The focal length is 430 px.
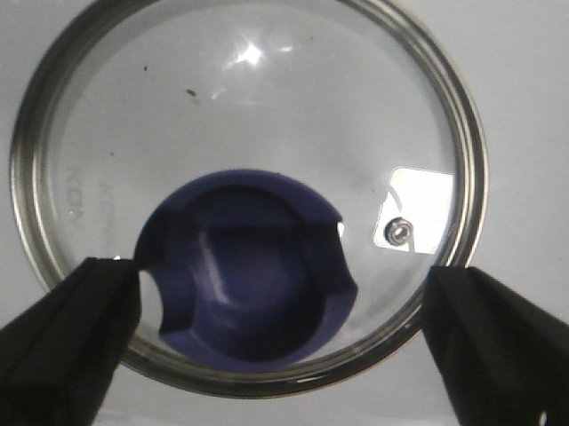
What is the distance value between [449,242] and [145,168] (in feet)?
0.418

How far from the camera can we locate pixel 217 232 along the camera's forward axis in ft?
0.399

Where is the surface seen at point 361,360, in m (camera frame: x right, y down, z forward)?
(0.034, 0.074, 0.194)

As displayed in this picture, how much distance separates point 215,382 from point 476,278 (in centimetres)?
13.6

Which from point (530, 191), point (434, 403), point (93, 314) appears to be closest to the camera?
point (93, 314)

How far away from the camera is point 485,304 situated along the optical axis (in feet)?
0.294

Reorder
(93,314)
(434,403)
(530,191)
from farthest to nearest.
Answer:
(434,403)
(530,191)
(93,314)

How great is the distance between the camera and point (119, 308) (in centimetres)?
9.1

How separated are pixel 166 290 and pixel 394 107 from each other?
0.105 metres

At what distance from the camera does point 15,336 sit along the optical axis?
0.076 m

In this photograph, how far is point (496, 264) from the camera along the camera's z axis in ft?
0.620

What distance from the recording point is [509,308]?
0.084 metres

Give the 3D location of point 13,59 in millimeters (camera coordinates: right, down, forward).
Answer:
(-97, -48, 157)

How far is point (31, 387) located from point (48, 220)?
125mm

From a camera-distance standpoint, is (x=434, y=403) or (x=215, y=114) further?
(x=434, y=403)

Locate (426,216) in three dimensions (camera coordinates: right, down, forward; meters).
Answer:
(0.058, 0.009, 0.180)

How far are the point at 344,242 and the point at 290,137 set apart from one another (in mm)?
51

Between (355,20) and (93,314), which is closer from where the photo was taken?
(93,314)

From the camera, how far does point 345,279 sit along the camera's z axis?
12.2 cm

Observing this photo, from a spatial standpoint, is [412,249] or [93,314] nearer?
[93,314]

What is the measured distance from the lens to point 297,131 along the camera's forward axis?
16.7 centimetres

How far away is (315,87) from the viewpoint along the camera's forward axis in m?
0.162

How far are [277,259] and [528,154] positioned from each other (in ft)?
0.376
